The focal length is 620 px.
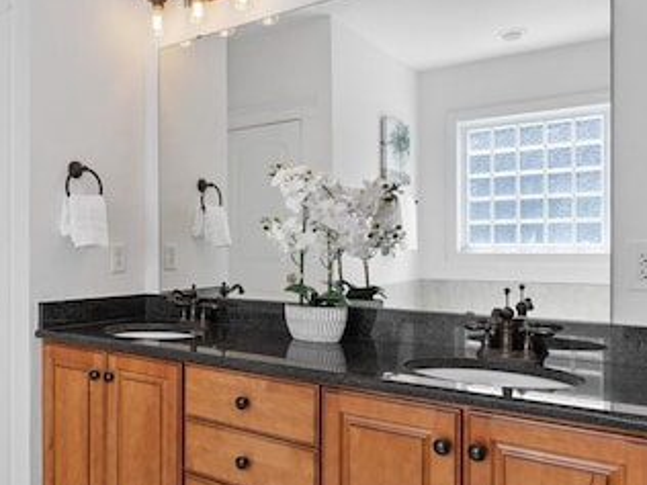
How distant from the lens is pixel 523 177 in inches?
78.1

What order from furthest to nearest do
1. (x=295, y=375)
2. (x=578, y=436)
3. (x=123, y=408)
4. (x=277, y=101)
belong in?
1. (x=277, y=101)
2. (x=123, y=408)
3. (x=295, y=375)
4. (x=578, y=436)

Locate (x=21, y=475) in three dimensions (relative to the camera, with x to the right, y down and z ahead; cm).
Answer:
(-112, 87, 216)

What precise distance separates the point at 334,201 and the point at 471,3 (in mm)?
733

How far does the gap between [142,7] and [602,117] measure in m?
1.86

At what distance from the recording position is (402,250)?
6.88 feet

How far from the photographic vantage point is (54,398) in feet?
6.93

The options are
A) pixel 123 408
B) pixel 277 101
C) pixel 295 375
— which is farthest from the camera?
pixel 277 101

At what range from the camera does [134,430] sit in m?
1.89

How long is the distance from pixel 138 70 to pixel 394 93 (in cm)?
116

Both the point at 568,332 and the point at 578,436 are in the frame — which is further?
the point at 568,332

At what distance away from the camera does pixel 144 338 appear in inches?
86.4

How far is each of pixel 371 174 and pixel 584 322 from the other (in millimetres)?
769

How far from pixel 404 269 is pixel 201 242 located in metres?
0.87

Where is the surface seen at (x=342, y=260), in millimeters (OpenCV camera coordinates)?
(52, 64, 2156)

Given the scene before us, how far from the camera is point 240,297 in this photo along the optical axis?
2432mm

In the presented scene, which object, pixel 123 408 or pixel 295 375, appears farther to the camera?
pixel 123 408

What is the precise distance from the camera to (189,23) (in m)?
2.54

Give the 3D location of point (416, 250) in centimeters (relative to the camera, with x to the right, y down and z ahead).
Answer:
(28, 3, 209)

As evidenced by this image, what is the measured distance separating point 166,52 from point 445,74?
1.20m

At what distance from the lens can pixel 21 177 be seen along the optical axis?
2159 millimetres

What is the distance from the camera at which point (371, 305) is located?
6.96ft

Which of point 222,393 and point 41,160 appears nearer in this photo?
point 222,393
